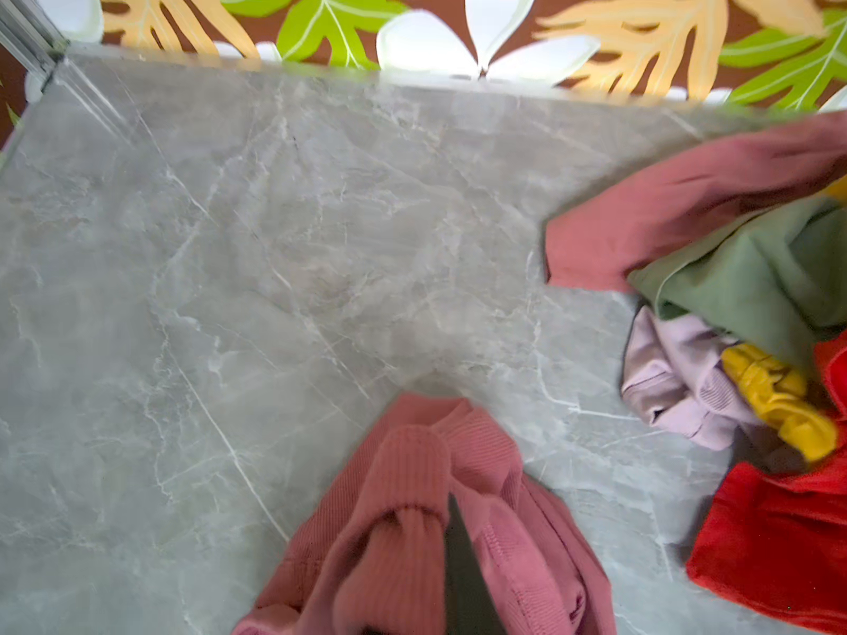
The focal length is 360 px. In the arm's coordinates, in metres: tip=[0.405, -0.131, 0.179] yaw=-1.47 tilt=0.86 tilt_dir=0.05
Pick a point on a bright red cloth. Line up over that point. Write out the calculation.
Bright red cloth: at (818, 547)
Where the gripper would land: (413, 491)
Gap right in the image ≈ 0.228 m
Gap up in the image ≈ -0.029 m
Image right, in the arm's axes = (cos(yaw), sin(yaw)) = (cos(-1.47), sin(-1.47)) = (0.101, -0.995)
Image up, in the arm's axes = (-sin(yaw), cos(yaw)) = (0.995, 0.101)
Move = gap right * image right + gap up * image up = 0.228 * (0.101, -0.995) + (-0.029) * (0.995, 0.101) = (-0.006, -0.230) m
New position = tip + move = (0.405, -0.131) + (-0.006, -0.230) = (0.399, -0.361) m
Length of the move = sqrt((-0.006)^2 + (-0.230)^2) = 0.230 m
Lined up to begin with (within 0.02 m)? 0.230 >= 0.02, so no
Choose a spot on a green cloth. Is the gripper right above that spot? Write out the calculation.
Green cloth: at (782, 276)
Where the gripper would land: (413, 491)
Gap right in the image ≈ 0.240 m
Gap up in the image ≈ 0.119 m
Image right, in the arm's axes = (cos(yaw), sin(yaw)) = (cos(-1.47), sin(-1.47)) = (0.101, -0.995)
Image up, in the arm's axes = (-sin(yaw), cos(yaw)) = (0.995, 0.101)
Move = gap right * image right + gap up * image up = 0.240 * (0.101, -0.995) + 0.119 * (0.995, 0.101) = (0.143, -0.227) m
New position = tip + move = (0.405, -0.131) + (0.143, -0.227) = (0.548, -0.358) m
Length of the move = sqrt(0.143^2 + (-0.227)^2) = 0.268 m
Lined up (within 0.02 m)? 0.268 >= 0.02, so no
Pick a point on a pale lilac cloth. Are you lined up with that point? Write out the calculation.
Pale lilac cloth: at (680, 393)
Where the gripper would land: (413, 491)
Gap right in the image ≈ 0.197 m
Gap up in the image ≈ 0.059 m
Image right, in the arm's axes = (cos(yaw), sin(yaw)) = (cos(-1.47), sin(-1.47)) = (0.101, -0.995)
Image up, in the arm's axes = (-sin(yaw), cos(yaw)) = (0.995, 0.101)
Move = gap right * image right + gap up * image up = 0.197 * (0.101, -0.995) + 0.059 * (0.995, 0.101) = (0.079, -0.190) m
New position = tip + move = (0.405, -0.131) + (0.079, -0.190) = (0.484, -0.321) m
Length of the move = sqrt(0.079^2 + (-0.190)^2) = 0.206 m
Lined up (within 0.02 m)? 0.206 >= 0.02, so no
